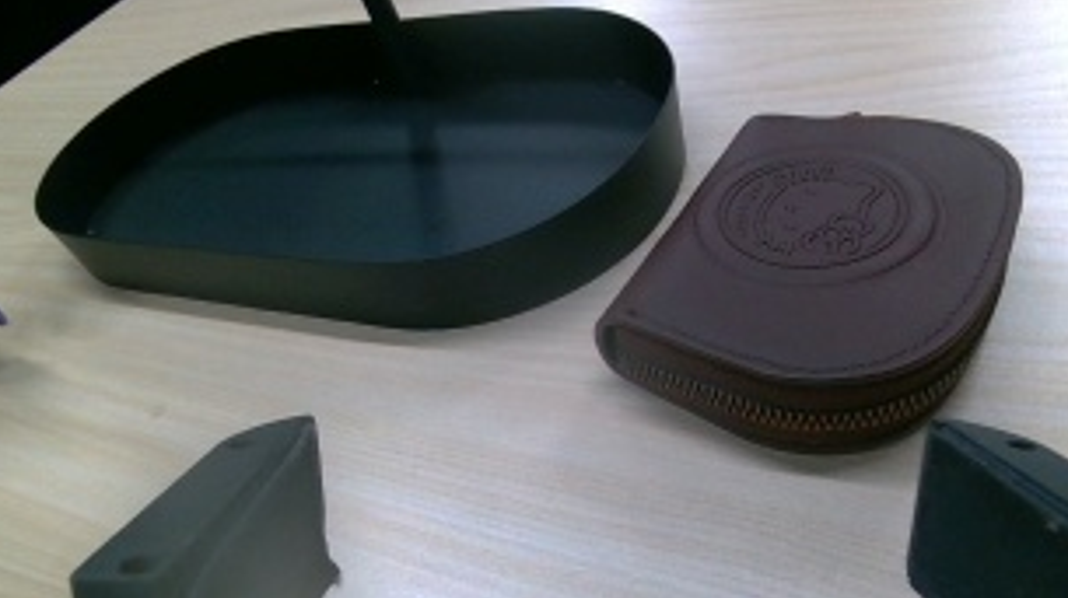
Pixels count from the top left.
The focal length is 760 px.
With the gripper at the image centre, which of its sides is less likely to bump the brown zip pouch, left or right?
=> left
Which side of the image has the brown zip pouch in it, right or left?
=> right
